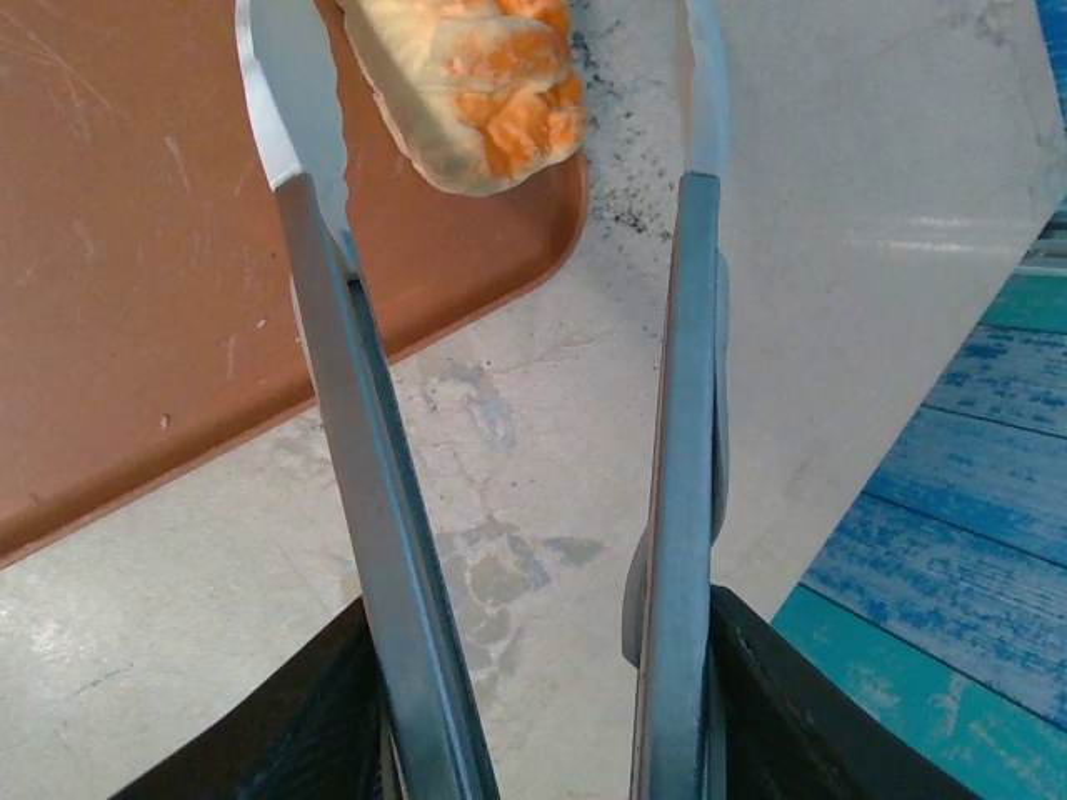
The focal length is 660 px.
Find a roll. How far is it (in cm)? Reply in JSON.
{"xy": [475, 75], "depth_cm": 17.0}
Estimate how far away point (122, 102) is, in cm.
16.9
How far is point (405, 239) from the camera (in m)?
0.216
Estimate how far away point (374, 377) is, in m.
0.091
